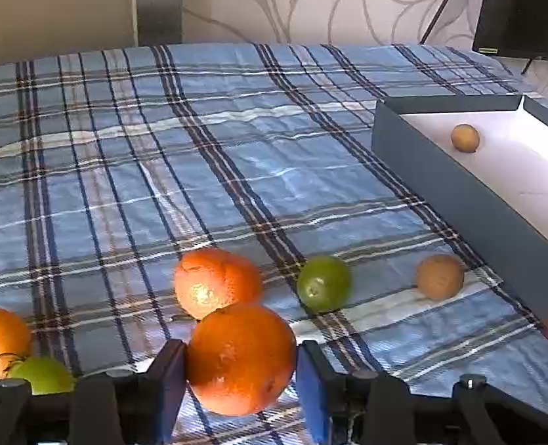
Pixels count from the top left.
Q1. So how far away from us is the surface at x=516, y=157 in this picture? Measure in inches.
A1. about 15.1 in

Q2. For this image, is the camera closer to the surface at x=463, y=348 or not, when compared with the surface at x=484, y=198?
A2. yes

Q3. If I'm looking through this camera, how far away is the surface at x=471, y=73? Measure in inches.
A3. about 21.4 in

